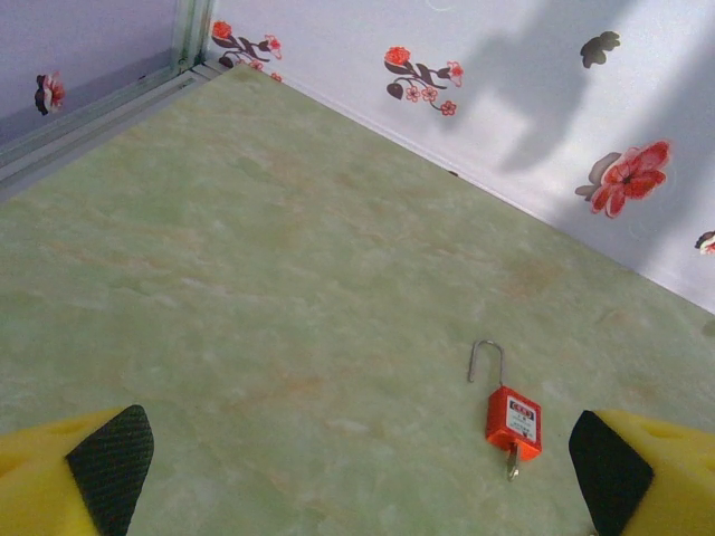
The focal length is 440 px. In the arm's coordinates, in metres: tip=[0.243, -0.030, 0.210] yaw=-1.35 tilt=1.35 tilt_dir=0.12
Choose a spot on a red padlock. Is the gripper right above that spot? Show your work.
Red padlock: at (512, 413)
Going straight down, the gripper lands: below the image
Error right in the image ≈ 0.206 m
Error up in the image ≈ 0.128 m
Image right, in the arm's axes = (cos(yaw), sin(yaw)) = (cos(-1.35), sin(-1.35)) = (0.219, -0.976)
Image up, in the arm's axes = (-sin(yaw), cos(yaw)) = (0.976, 0.219)
Move = error right × image right + error up × image up = 0.206 × (0.219, -0.976) + 0.128 × (0.976, 0.219) = (0.170, -0.173) m
Goal = tip + move = (0.243, -0.030) + (0.170, -0.173) = (0.413, -0.203) m
Length of the move = √(0.170² + (-0.173)²) = 0.243 m
Lined up (within 0.02 m)? 0.243 ≥ 0.02, so no
